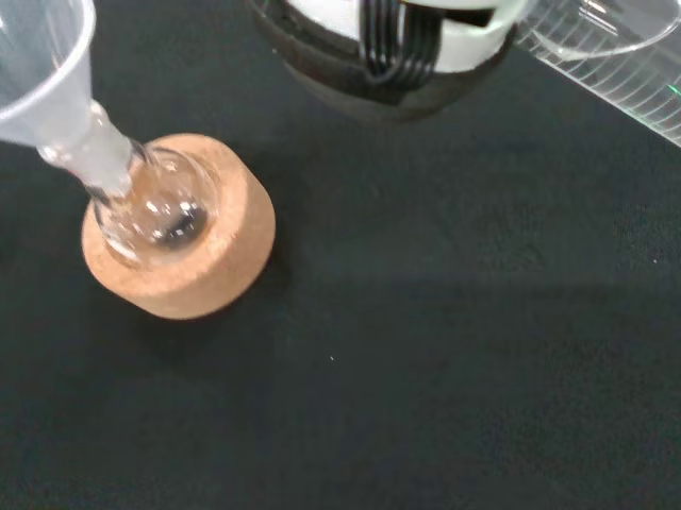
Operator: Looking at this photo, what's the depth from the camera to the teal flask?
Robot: no teal flask in view
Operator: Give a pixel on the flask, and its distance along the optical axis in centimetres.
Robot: (x=154, y=213), 26.3 centimetres
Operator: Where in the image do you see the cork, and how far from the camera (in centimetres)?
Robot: (x=203, y=267), 26.2 centimetres
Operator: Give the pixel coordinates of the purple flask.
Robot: no purple flask visible
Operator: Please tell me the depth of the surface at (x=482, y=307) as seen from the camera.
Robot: approx. 25.1 centimetres
